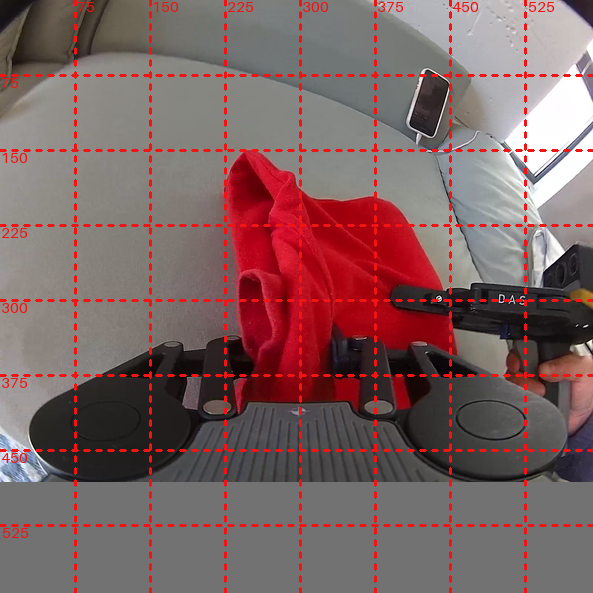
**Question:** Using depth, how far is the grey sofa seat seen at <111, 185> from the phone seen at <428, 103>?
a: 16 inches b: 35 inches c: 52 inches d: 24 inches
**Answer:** d

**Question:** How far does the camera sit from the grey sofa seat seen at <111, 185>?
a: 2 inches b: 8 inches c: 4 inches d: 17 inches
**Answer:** b

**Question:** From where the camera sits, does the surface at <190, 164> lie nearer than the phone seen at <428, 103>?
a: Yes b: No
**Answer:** a

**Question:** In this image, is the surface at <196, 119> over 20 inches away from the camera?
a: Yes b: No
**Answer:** b

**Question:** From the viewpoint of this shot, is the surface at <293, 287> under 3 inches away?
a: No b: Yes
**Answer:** a

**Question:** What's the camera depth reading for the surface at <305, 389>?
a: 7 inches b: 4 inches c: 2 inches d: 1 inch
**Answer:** b

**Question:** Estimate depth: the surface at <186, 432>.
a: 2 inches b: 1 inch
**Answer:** a

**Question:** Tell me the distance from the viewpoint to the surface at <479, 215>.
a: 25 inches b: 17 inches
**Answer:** b

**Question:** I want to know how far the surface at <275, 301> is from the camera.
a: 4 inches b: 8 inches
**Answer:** a

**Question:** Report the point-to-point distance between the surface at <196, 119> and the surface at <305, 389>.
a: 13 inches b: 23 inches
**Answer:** a

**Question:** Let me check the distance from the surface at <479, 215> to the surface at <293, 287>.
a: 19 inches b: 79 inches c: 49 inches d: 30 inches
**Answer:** a

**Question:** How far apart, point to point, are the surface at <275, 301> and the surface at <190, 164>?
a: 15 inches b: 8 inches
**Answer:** b

